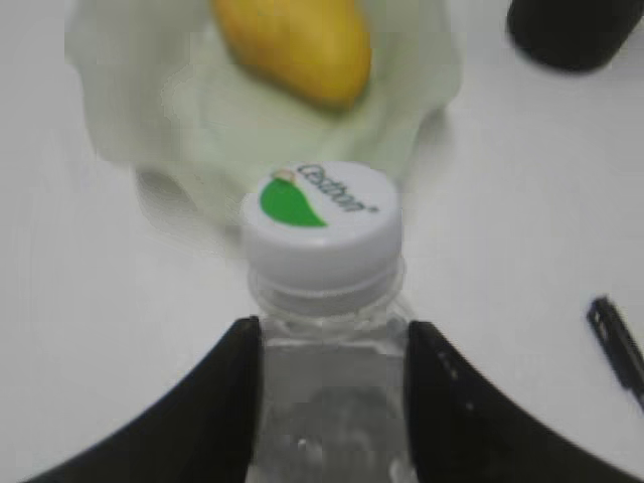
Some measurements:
more distant of the point at (x=471, y=51) / the point at (x=404, y=49): The point at (x=471, y=51)
the point at (x=507, y=428)–the point at (x=471, y=51) distance: 0.354 metres
camera range to the point at (x=565, y=420): 0.241 metres
which nearer the point at (x=507, y=428) vs the point at (x=539, y=185): The point at (x=507, y=428)
measured depth of the point at (x=413, y=138): 0.278 metres
Euclidean distance the point at (x=539, y=185) to the point at (x=420, y=201): 0.078 metres
the point at (x=420, y=201) observed depth: 0.308 metres
3D distance between the point at (x=404, y=49) and the point at (x=565, y=420): 0.220 metres
